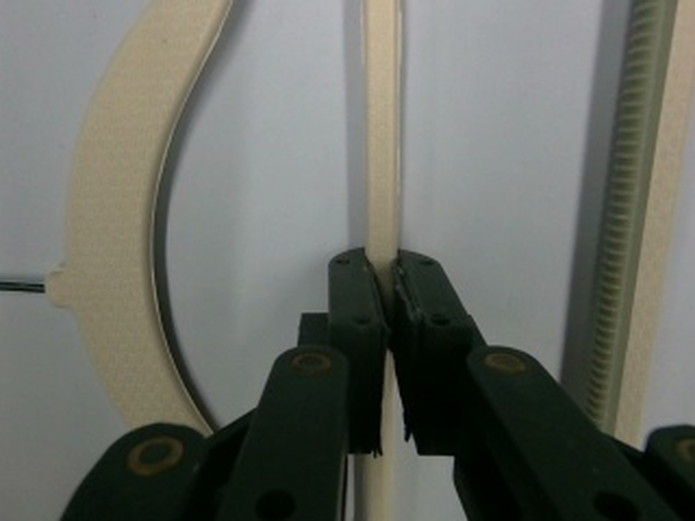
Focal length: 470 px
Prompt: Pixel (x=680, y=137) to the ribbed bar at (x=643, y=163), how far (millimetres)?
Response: 7 mm

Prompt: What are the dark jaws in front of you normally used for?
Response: Gripping and holding objects.

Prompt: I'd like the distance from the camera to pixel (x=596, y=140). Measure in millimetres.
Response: 87 mm

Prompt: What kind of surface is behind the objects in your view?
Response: It is a plain, smooth surface that looks white or pale grey.

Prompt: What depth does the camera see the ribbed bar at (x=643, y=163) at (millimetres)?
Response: 83 mm

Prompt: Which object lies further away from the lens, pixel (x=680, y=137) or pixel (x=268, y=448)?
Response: pixel (x=680, y=137)

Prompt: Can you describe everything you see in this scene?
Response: Your dark gripper jaws are closed around a thin, straight beige strip against a pale, plain surface. To the left is a curved beige piece with a thin dark rod meeting its outer edge. To the right is a long, straight beige piece with a greenish ribbed strip along its side.

